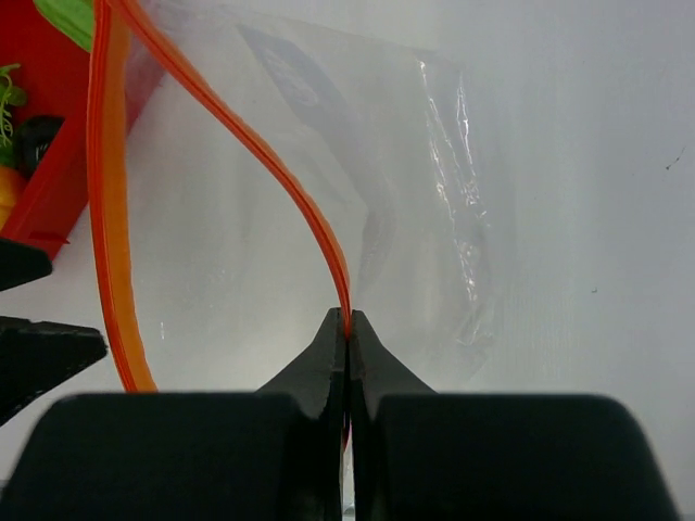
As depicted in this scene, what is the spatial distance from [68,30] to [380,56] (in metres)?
0.280

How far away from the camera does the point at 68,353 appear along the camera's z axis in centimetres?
16.2

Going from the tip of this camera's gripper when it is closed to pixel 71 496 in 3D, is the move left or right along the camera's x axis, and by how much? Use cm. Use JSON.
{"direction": "left", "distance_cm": 1.8}

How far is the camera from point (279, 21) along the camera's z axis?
1.306 ft

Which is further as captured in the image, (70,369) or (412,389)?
(70,369)

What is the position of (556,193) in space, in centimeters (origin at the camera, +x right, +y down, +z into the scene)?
(17.8, -6.2, 36.9)

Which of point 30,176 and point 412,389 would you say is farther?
point 30,176

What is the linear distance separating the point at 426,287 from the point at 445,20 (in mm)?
242

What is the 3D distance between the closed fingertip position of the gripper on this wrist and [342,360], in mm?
49

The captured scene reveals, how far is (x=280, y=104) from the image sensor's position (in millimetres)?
396

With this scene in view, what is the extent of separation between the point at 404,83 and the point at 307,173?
12.0cm

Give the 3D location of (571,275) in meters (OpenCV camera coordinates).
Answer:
(0.190, 0.009, 0.366)

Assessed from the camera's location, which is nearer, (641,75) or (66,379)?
(66,379)

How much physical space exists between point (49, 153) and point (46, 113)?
0.120m

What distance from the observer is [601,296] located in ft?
1.192

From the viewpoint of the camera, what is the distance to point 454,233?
0.377m

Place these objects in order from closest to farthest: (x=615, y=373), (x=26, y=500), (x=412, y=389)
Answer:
1. (x=26, y=500)
2. (x=412, y=389)
3. (x=615, y=373)

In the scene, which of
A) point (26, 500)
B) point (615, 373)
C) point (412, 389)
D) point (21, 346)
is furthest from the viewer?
point (615, 373)

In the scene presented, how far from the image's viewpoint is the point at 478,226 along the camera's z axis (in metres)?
0.375

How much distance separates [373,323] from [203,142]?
234 mm

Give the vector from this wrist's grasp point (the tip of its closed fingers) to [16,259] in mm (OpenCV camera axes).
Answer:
(-162, -22, 56)

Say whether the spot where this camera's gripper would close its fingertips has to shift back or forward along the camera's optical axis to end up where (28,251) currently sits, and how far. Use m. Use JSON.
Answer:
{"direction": "forward", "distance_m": 0.059}

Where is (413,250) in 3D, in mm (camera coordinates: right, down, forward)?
(55, -13, 380)

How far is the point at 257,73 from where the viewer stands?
1.309 ft

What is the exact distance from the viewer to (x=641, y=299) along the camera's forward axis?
0.360 meters

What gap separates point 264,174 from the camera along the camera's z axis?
396mm

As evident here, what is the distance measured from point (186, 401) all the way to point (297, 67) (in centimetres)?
41.2
